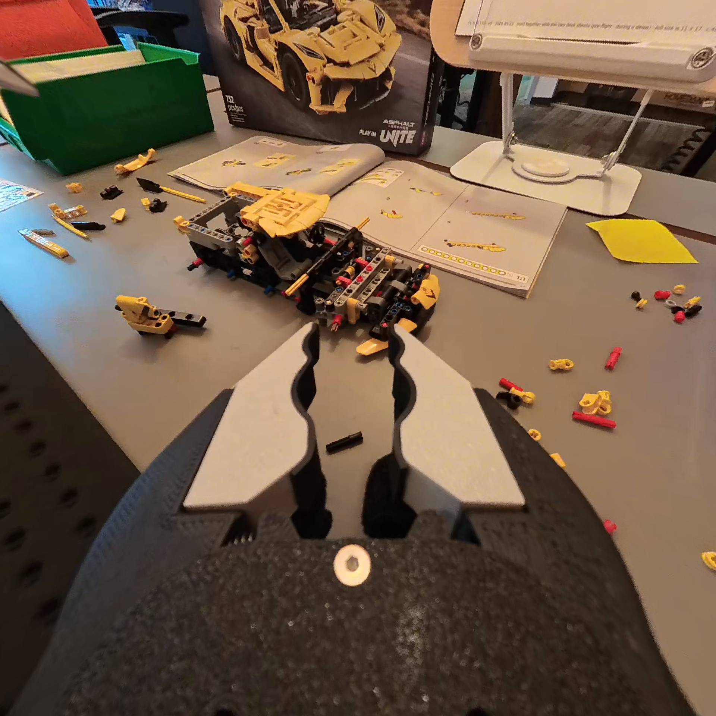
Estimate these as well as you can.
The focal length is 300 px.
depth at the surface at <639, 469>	178 mm
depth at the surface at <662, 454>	184 mm
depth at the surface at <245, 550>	51 mm
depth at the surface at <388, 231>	338 mm
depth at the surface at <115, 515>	61 mm
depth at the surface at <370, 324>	255 mm
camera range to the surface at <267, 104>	519 mm
